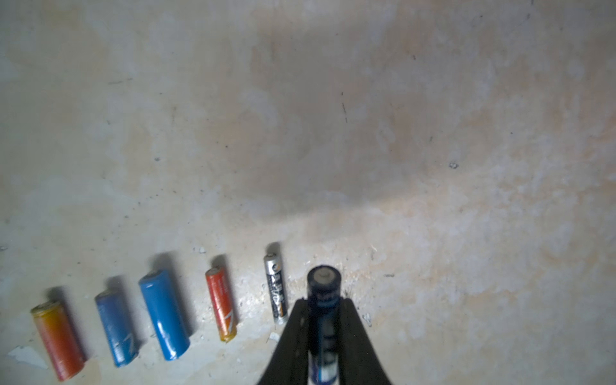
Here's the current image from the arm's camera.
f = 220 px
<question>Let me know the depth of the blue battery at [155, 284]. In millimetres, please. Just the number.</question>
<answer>120</answer>
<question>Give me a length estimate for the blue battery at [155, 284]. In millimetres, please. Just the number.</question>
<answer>50</answer>
